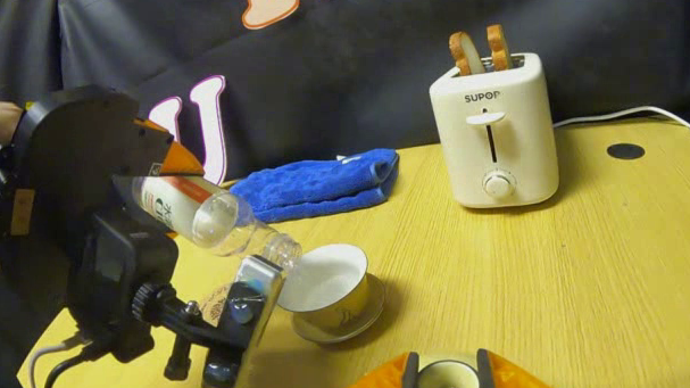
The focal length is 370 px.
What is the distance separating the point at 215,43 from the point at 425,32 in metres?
0.453

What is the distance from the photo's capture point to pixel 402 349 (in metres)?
0.262

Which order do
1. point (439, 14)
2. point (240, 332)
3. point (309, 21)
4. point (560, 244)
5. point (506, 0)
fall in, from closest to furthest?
point (240, 332) → point (560, 244) → point (506, 0) → point (439, 14) → point (309, 21)

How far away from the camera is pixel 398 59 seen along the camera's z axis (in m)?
0.608

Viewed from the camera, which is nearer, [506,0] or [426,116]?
[506,0]

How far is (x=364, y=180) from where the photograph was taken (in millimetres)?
521

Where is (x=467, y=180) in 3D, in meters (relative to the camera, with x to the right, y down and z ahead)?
(0.136, -0.018, 0.388)

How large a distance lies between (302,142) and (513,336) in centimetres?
65.6

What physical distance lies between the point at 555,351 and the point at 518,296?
0.229 ft

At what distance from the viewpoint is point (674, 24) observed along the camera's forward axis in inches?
12.90

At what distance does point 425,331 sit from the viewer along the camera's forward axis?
270mm

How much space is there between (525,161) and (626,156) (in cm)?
19.8

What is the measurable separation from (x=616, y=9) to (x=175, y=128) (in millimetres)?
1000

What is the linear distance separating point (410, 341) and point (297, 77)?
61.4 cm

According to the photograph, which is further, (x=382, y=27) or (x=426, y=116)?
(x=426, y=116)

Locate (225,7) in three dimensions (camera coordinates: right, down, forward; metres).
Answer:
(-0.282, -0.430, 0.645)

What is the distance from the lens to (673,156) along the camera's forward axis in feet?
1.106

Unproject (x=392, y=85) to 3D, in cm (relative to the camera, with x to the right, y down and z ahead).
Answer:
(8.0, -22.6, 64.3)

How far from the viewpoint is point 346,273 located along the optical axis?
304mm

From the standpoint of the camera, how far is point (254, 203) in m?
0.637

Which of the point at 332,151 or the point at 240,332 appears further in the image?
the point at 332,151

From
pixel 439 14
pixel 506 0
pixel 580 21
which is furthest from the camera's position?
pixel 439 14

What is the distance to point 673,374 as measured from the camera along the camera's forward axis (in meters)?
0.130
